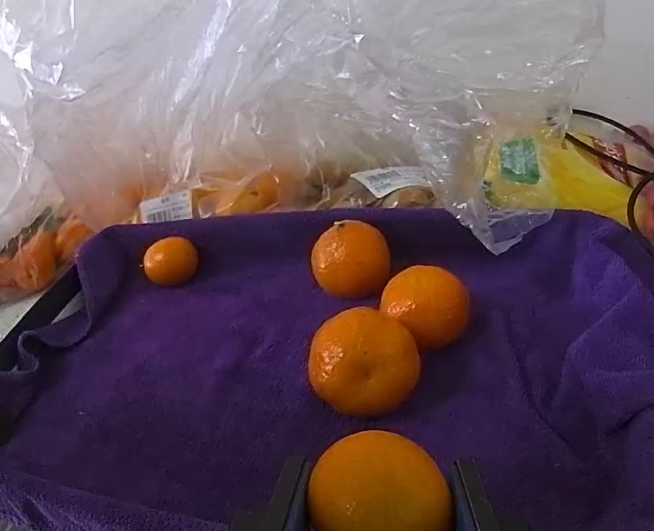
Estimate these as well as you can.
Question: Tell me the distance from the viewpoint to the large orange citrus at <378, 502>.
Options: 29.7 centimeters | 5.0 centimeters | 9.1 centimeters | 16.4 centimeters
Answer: 9.1 centimeters

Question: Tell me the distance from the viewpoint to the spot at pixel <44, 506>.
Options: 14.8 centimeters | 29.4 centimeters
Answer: 14.8 centimeters

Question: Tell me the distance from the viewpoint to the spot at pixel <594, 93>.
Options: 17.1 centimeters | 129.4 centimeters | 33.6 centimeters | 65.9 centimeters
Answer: 33.6 centimeters

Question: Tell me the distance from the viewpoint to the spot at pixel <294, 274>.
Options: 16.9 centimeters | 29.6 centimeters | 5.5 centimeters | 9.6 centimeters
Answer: 29.6 centimeters

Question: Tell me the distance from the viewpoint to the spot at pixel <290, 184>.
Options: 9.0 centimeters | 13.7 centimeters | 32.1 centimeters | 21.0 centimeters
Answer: 32.1 centimeters

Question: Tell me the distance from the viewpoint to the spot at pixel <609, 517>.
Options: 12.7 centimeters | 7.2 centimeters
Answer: 12.7 centimeters

